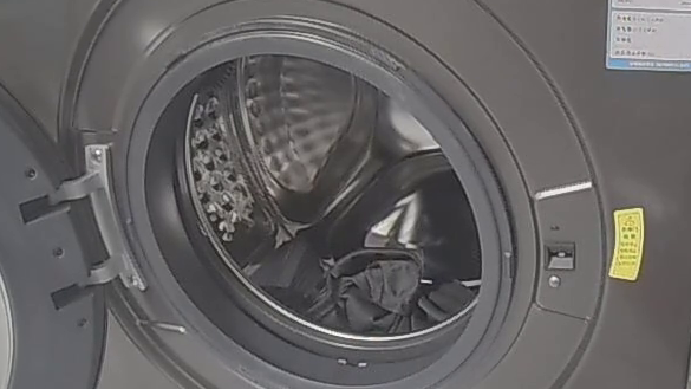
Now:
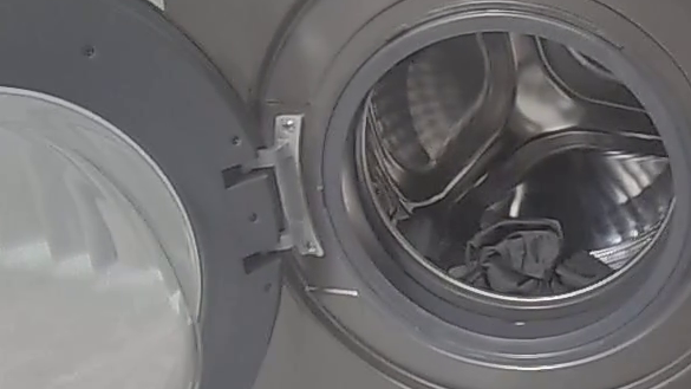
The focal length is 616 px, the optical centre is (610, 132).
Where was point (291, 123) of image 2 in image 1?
[98, 153]
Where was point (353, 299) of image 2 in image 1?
[182, 336]
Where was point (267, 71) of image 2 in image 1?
[71, 99]
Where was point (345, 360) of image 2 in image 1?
out of view
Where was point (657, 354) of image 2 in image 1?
out of view
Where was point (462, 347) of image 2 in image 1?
out of view
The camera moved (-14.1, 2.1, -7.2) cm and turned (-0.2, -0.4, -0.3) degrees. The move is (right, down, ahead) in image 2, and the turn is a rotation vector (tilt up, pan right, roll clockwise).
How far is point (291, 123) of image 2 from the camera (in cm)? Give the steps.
Match in image 1: (98, 153)
Lens distortion: too large to triangulate
Depth by eye: about 48.9 cm
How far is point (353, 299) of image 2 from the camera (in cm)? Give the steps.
Match in image 1: (182, 336)
Lens distortion: too large to triangulate
Depth by eye: about 54.4 cm
